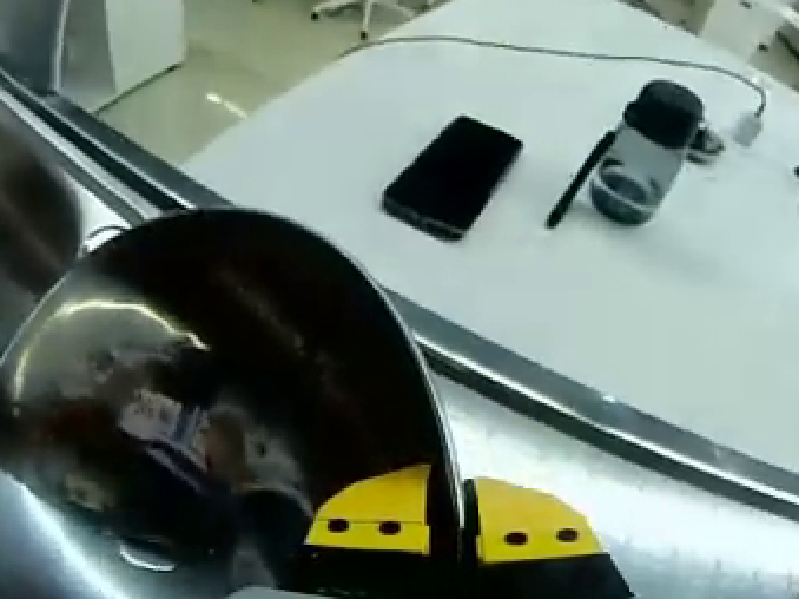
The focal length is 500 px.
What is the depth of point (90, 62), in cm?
144.7
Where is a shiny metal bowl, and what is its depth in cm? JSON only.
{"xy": [213, 373], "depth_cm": 15.7}
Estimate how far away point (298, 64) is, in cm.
208.5
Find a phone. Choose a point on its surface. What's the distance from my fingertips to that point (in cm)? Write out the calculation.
Where the fingertips would meet: pixel (506, 433), depth ~ 12.8 cm
Phone: pixel (453, 178), depth ~ 43.0 cm
Forward = object depth - fingertip depth = 43.0 - 12.8 = 30.2 cm
Right of the fingertips ~ -2.1 cm
Down from the fingertips ~ -10.0 cm
Straight-line distance = sqrt(forward**2 + right**2 + down**2) = sqrt(30.2**2 + (-2.1)**2 + (-10.0)**2) = 31.9 cm
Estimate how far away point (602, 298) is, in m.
0.378
